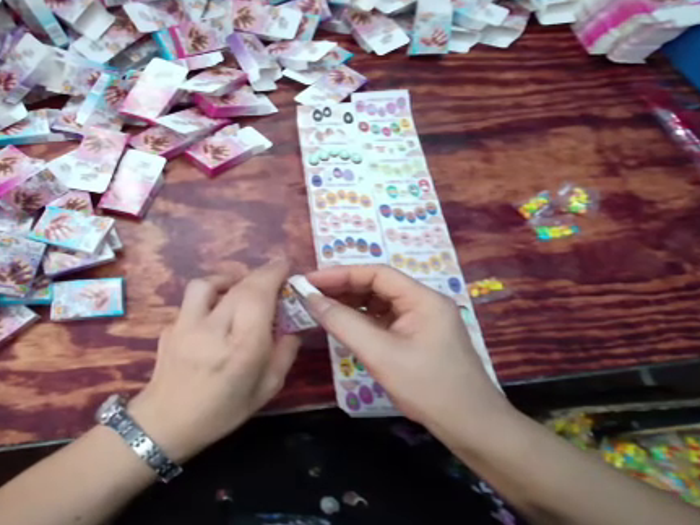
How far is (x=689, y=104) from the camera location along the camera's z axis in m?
0.653

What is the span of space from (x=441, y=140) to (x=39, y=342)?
1.551 ft

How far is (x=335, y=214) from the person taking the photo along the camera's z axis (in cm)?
46.8

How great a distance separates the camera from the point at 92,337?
0.406 meters

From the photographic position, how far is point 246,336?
28.2 centimetres

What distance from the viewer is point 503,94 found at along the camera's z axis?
60.6 centimetres

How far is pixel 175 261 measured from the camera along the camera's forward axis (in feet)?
1.462

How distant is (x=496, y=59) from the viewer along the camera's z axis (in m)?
0.624

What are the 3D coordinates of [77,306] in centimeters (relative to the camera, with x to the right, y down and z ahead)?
(-22.2, 5.3, 39.1)

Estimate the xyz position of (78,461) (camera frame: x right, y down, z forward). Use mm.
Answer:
(-147, 145, 271)

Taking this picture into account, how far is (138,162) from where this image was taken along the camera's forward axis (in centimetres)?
44.2

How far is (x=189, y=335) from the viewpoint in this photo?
286mm

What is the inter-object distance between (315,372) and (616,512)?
208 millimetres

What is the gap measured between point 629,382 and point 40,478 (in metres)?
0.869

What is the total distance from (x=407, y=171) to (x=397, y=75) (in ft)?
0.627

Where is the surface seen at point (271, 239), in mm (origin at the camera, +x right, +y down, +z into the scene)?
(-72, -28, 472)

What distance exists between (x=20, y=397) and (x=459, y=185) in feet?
1.557

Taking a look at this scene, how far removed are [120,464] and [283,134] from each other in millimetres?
410
